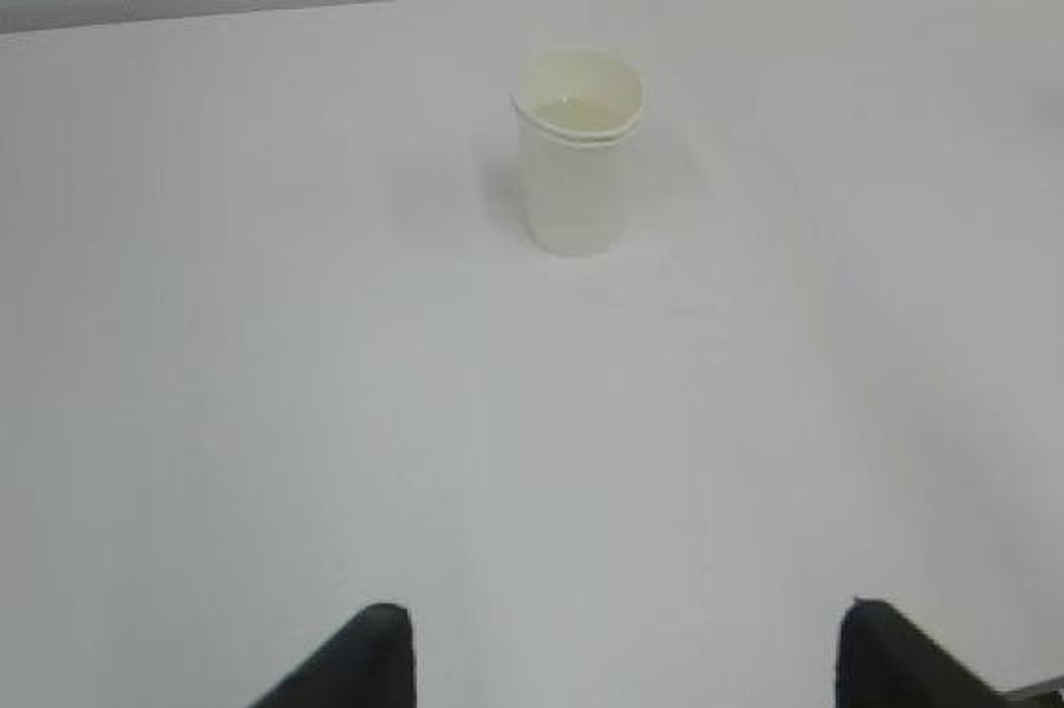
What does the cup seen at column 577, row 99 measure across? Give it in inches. Approx. 2.0 inches.
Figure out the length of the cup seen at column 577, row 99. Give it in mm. Approx. 103 millimetres.
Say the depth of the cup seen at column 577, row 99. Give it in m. Approx. 0.482 metres.
